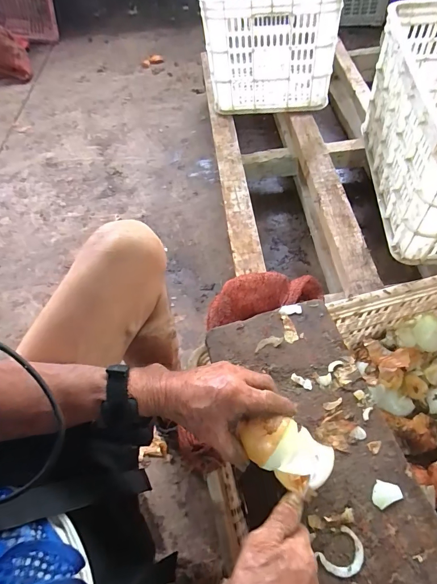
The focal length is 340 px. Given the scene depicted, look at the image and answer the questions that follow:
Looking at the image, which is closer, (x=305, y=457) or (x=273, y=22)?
(x=305, y=457)

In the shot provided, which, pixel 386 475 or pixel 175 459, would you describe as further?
pixel 175 459

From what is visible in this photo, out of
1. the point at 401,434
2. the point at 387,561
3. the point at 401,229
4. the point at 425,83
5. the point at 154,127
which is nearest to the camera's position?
the point at 387,561

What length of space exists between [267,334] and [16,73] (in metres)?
1.680

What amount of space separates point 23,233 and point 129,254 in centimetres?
81.5

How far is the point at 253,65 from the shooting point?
0.946m

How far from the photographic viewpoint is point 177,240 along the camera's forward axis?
1.015 meters

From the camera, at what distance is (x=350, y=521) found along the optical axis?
0.379 m

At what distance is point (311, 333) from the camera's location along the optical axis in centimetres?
50.3

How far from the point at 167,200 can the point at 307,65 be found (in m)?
0.553

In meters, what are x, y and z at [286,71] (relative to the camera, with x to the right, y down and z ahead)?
(0.196, -0.617, 0.949)

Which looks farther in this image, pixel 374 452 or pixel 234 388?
pixel 374 452

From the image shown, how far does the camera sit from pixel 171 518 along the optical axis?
656 millimetres

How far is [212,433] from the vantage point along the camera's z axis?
1.214ft

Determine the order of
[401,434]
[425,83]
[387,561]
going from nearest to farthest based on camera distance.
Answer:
[387,561] → [401,434] → [425,83]

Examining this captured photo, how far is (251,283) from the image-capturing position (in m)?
0.703

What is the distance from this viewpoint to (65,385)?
0.364 meters

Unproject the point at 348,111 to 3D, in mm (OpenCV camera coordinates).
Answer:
(499, -682, 1259)

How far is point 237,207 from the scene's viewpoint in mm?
843

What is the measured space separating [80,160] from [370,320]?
43.07 inches

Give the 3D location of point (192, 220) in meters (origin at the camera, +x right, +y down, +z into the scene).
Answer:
(-0.070, -0.214, 1.047)

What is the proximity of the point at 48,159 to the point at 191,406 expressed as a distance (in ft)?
3.832

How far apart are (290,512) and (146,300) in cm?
29.6
